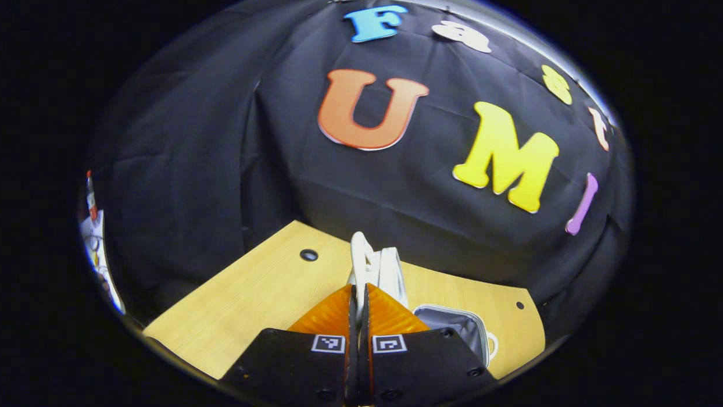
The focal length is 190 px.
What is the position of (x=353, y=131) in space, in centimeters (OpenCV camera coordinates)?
(-2.5, -23.7, 49.8)

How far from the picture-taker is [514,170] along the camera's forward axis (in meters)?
0.398

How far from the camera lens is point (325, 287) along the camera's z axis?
400mm

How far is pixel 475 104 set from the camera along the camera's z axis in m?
0.381

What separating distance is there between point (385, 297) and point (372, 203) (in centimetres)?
44.1

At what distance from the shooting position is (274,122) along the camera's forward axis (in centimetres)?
52.4

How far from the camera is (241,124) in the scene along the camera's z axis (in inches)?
19.63

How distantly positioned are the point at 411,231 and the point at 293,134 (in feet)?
1.698

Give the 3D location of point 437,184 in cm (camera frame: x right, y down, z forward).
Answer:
(21.2, -6.0, 47.9)

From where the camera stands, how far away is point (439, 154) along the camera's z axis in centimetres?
45.6

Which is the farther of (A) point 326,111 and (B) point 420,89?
(A) point 326,111

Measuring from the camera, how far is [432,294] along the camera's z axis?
44.8 centimetres

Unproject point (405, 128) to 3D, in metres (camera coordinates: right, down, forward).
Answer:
(0.122, -0.234, 0.460)

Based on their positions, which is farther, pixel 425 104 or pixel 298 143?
pixel 298 143

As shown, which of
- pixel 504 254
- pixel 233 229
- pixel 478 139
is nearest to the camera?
pixel 478 139

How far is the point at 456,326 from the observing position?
1.019ft

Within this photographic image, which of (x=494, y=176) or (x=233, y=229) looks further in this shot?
(x=233, y=229)

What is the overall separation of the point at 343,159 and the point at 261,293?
46.0cm

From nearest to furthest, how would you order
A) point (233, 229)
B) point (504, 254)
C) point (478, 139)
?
point (478, 139), point (504, 254), point (233, 229)

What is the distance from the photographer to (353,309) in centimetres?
9.8

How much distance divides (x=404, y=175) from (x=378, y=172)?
0.075m

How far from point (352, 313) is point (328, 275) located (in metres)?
0.386

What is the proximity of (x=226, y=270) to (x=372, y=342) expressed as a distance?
1.447 feet
